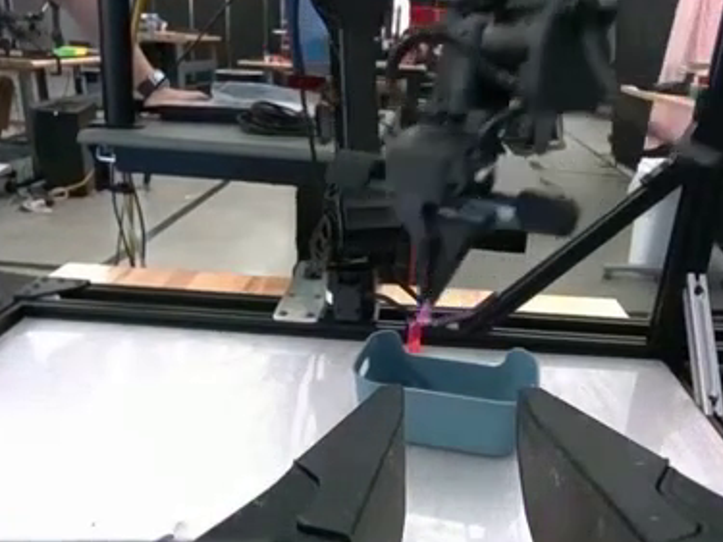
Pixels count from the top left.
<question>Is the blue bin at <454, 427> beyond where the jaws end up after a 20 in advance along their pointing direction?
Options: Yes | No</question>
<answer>No</answer>
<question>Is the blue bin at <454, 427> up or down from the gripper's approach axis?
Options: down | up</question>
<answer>down</answer>
